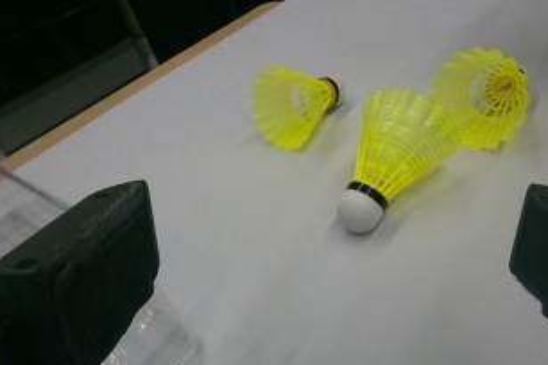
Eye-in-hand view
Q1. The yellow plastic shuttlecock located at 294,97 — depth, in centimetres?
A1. 31.7 cm

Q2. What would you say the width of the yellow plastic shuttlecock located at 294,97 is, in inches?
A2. 2.3 in

